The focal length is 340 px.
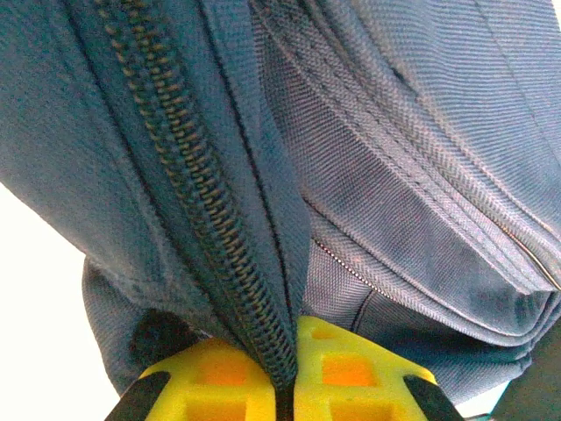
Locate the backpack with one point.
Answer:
[394,175]

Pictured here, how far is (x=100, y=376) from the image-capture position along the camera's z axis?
0.160 meters

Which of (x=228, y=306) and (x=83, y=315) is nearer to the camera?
(x=228, y=306)

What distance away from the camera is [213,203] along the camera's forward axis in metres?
0.056

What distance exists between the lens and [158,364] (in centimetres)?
6.6

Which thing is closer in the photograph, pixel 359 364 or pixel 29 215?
pixel 359 364

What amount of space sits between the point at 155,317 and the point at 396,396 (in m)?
0.050

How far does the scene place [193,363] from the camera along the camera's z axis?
6.6 centimetres

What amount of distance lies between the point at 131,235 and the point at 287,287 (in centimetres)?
3.1

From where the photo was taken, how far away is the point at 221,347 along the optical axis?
0.235ft

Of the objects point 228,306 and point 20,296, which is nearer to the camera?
point 228,306

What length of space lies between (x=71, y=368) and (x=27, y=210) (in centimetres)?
7.7

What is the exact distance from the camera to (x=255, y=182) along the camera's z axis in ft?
0.205

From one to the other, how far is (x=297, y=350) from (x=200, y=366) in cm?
2.0

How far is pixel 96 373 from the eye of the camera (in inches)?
6.22

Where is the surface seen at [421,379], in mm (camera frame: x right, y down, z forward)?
(25, 30, 61)

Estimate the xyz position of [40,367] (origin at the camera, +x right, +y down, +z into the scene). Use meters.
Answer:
(-0.101, 0.067, 0.143)

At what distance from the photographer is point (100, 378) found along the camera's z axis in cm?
16.0
